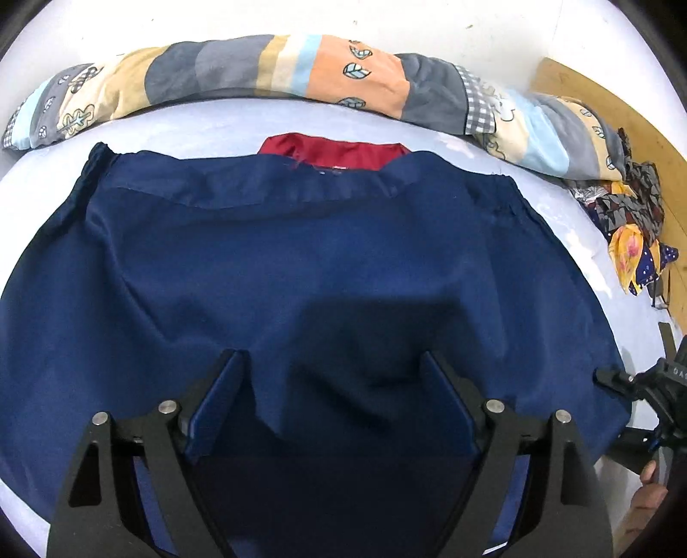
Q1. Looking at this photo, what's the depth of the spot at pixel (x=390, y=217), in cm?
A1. Roughly 15 centimetres.

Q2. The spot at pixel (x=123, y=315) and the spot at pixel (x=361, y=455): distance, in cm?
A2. I get 14 centimetres.

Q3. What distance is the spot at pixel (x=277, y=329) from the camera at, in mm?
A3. That's 113 millimetres.

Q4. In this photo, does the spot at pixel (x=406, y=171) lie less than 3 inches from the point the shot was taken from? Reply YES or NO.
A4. NO

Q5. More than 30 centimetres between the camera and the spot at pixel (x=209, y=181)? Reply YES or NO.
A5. NO

